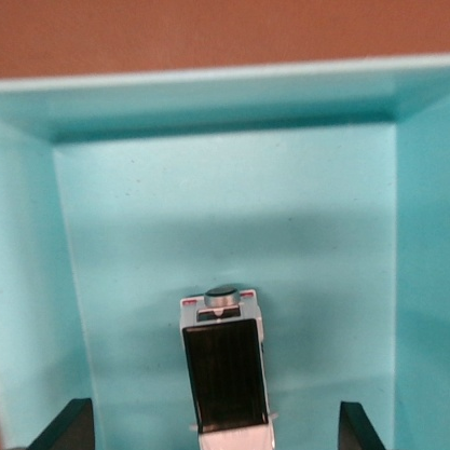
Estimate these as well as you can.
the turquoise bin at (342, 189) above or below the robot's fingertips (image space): above
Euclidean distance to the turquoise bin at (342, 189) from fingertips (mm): 172
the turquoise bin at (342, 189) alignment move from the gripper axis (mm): 75 right; 93 up
